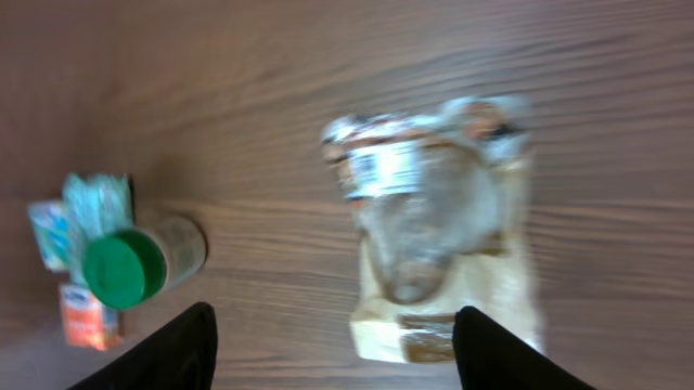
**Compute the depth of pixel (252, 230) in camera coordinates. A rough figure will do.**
roughly 0.35 metres

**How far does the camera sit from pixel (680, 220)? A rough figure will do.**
roughly 0.25 metres

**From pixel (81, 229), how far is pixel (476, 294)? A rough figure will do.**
roughly 0.40 metres

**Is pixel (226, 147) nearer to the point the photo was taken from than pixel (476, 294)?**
no

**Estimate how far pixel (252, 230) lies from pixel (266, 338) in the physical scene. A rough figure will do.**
roughly 0.12 metres

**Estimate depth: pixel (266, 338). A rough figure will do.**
roughly 0.36 metres

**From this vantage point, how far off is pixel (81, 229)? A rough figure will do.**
roughly 0.37 metres

